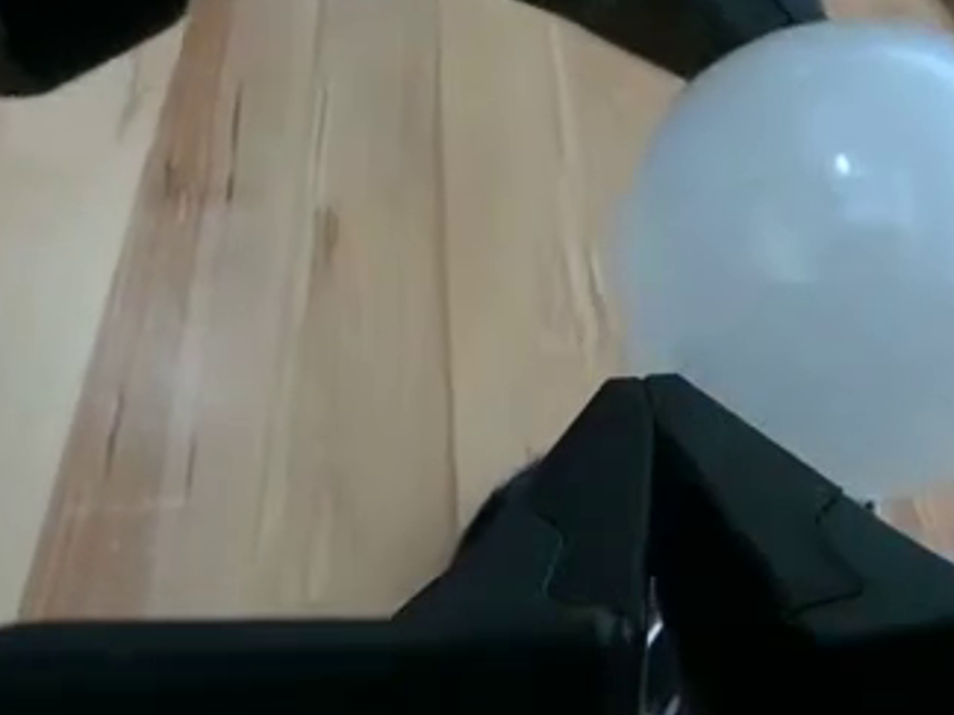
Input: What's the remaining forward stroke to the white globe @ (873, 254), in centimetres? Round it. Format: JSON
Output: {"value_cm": 1}
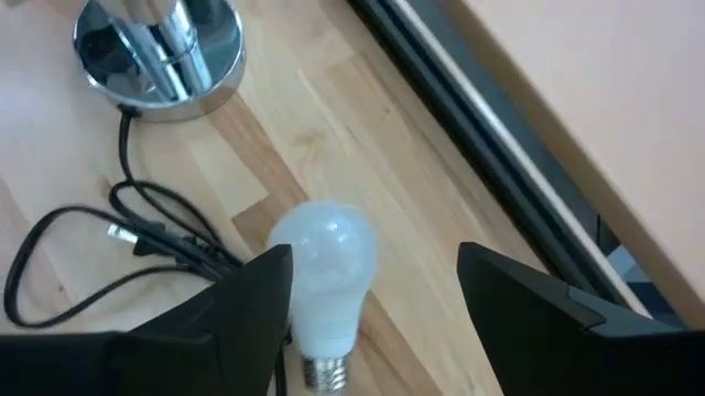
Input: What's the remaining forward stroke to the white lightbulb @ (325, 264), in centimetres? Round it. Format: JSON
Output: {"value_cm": 4}
